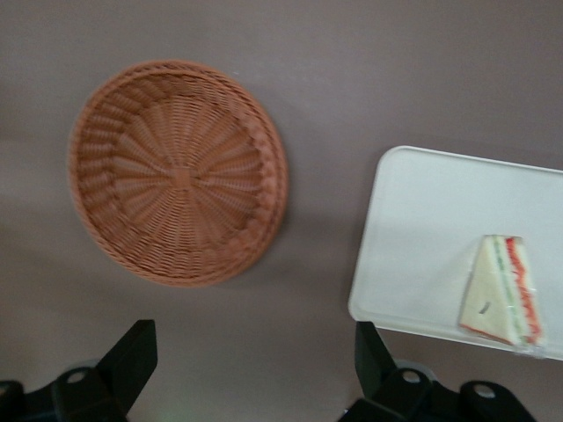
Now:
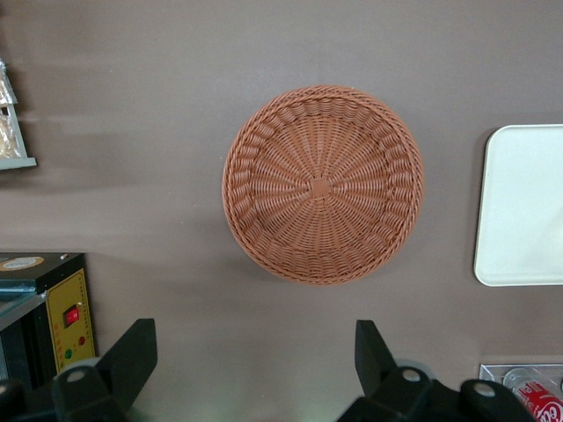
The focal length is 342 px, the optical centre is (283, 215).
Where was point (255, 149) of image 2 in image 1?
[117, 122]
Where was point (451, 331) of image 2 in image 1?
[319, 365]
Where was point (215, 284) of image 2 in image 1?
[70, 262]
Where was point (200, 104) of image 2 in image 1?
[70, 62]
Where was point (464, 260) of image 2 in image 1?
[341, 290]
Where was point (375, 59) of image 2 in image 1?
[264, 44]
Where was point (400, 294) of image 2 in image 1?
[266, 314]
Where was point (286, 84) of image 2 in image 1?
[164, 57]
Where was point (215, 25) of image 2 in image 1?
out of view
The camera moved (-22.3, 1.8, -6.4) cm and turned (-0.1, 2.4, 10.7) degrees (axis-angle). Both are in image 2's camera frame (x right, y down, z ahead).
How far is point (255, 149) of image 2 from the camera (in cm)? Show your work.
Match in image 1: (117, 122)
Lens distortion: small
Corrected for the turn = (117, 122) rotated by (0.1, -2.4, -10.7) degrees = (84, 154)
Parallax in x = 84 − 255 = -171 px
Pixels from centre = 84 − 283 = -199 px
Depth = (focal length × move right − pixels from centre × move ahead) / parallax = (342 × (-22.3) − (-199) × (-6.4)) / (-171) = (-7626.6 − 1273.6) / (-171) = -8900.2 / (-171) = 52.0 cm
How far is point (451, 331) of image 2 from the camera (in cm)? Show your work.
Match in image 1: (319, 365)
Lens distortion: small
Corrected for the turn = (319, 365) rotated by (0.1, -2.4, -10.7) degrees = (332, 356)
Parallax in x = 332 − 451 = -119 px
Pixels from centre = 332 − 283 = 49 px
Depth = (focal length × move right − pixels from centre × move ahead) / parallax = (342 × (-22.3) − 49 × (-6.4)) / (-119) = (-7626.6 − (-313.6)) / (-119) = -7313 / (-119) = 61.5 cm
